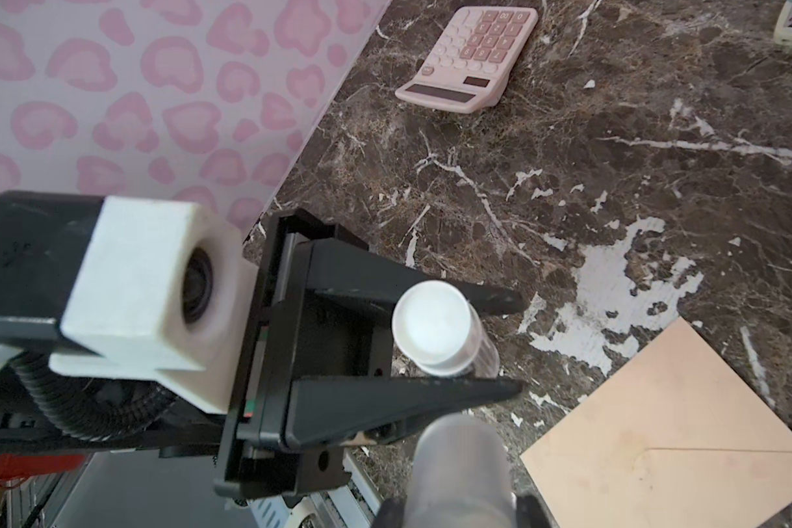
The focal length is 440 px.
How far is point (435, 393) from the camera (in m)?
0.145
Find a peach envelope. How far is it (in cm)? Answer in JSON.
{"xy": [673, 463], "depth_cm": 29.2}
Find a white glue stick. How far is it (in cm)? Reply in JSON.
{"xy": [434, 324], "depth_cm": 12.8}
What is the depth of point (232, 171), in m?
0.684
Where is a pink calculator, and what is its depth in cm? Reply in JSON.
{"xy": [466, 57], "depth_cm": 49.3}
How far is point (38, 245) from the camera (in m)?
0.091
